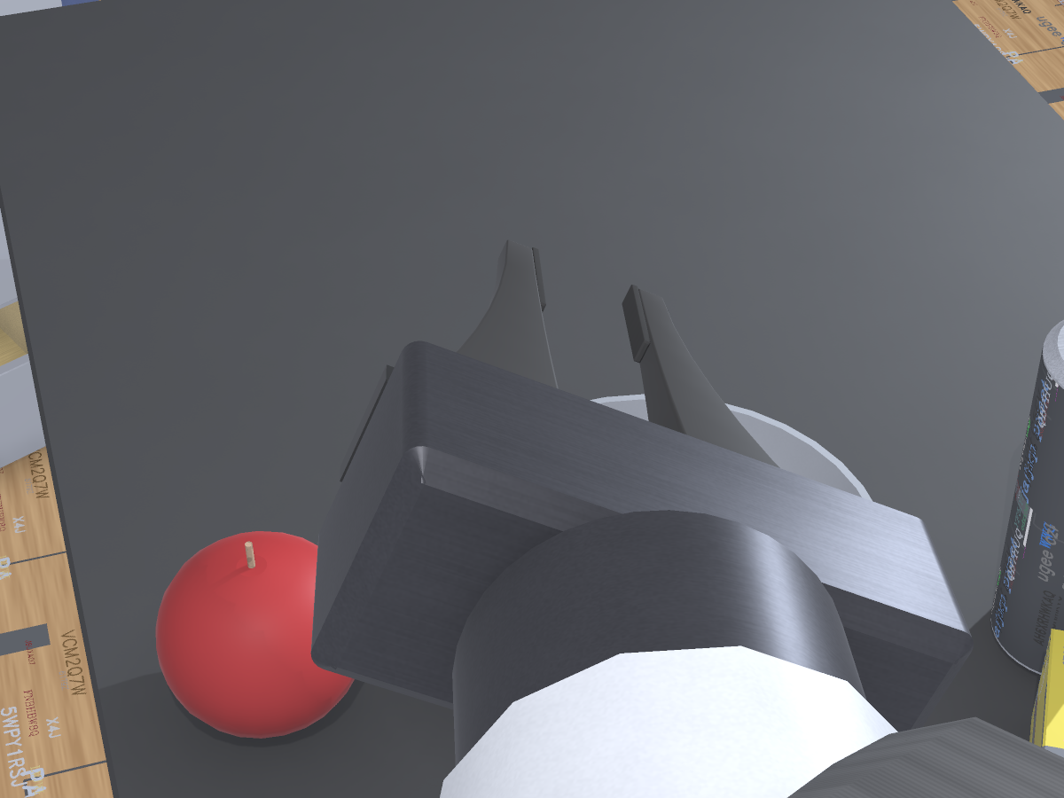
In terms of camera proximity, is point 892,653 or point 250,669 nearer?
point 892,653

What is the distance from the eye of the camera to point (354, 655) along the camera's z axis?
313 mm

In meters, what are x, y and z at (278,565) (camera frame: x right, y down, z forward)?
(-0.085, 0.056, 0.684)

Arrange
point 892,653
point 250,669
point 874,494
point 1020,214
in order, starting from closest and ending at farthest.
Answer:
point 892,653, point 250,669, point 874,494, point 1020,214

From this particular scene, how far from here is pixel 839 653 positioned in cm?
28.8

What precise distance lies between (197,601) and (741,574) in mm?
416

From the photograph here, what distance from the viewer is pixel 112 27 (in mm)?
1085

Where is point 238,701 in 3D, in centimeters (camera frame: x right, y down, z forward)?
(-9.7, 10.0, 67.4)

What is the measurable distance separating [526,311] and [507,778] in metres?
0.159

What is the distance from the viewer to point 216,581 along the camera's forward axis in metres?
0.680

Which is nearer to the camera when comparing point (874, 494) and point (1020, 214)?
point (874, 494)

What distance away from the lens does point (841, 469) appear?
751 mm

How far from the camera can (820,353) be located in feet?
2.854

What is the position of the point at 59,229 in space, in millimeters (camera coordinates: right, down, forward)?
(-219, -79, 945)

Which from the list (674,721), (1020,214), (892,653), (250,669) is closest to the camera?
(674,721)

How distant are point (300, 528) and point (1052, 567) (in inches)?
11.21

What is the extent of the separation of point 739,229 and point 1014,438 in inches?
6.99

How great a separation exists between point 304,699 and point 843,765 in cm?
45.5

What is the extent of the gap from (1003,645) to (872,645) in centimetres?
43.5

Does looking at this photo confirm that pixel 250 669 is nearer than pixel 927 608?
No

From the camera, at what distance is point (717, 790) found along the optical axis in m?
0.239

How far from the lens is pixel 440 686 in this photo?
317 millimetres

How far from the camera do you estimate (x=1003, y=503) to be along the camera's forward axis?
0.798 m
